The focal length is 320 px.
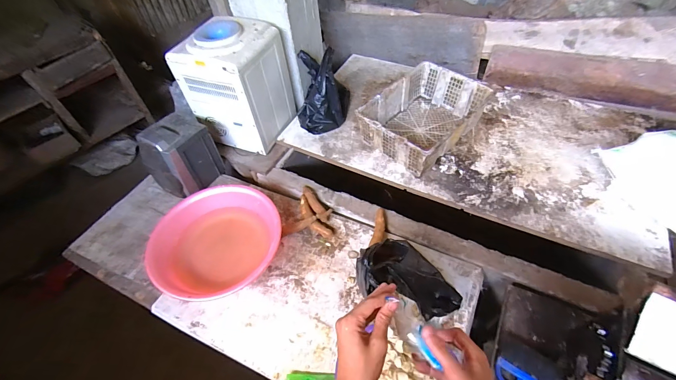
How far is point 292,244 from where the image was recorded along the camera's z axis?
1.12 metres

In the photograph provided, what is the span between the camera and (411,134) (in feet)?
4.43

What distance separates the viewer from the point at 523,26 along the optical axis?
136.2 cm

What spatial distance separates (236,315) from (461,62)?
1.51 metres

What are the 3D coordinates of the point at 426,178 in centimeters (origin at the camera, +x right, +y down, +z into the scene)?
(33.9, -4.6, 121.7)

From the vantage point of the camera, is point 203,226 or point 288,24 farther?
point 288,24

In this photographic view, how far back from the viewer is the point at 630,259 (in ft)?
3.18

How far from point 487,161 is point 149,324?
1.78 metres

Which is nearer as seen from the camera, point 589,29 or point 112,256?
point 112,256

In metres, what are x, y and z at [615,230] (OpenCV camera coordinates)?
(0.921, 0.135, 1.055)

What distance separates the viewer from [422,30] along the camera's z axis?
5.004ft

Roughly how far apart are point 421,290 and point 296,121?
37.16 inches

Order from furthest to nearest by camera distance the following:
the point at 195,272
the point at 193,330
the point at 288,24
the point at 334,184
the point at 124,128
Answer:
1. the point at 124,128
2. the point at 334,184
3. the point at 288,24
4. the point at 195,272
5. the point at 193,330

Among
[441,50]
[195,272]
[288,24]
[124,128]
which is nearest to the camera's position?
[195,272]

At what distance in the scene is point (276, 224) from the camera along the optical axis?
104.8cm

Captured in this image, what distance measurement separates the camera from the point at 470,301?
3.108 feet

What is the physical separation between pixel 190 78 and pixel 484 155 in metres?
1.17

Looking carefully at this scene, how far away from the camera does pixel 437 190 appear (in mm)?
1183

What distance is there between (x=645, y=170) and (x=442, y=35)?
97.0cm

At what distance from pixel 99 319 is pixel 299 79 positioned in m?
1.49

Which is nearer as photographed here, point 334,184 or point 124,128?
point 334,184

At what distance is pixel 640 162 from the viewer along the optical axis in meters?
1.06

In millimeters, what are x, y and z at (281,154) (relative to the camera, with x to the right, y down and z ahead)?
(-245, -153, 1372)
